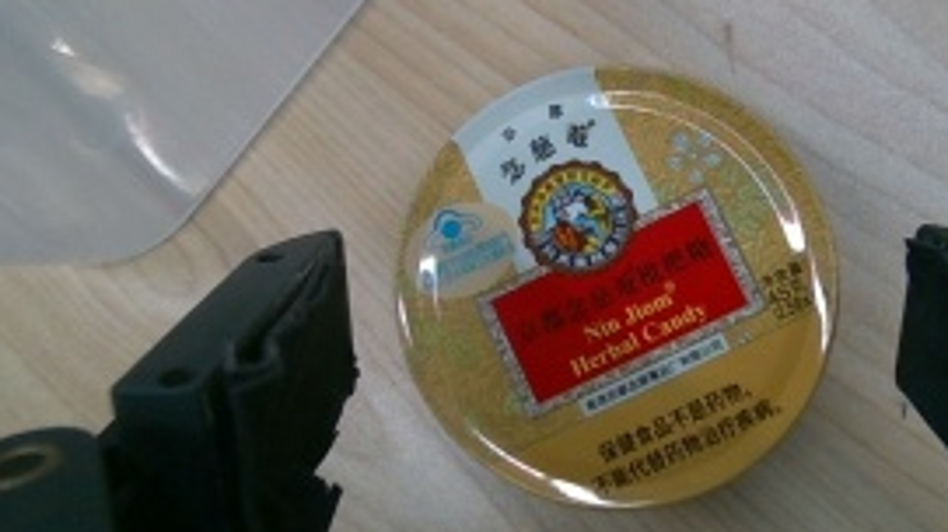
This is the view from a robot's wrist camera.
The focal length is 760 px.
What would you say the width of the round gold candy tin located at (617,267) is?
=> 6.8 cm
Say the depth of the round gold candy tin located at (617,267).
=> 11.9 cm
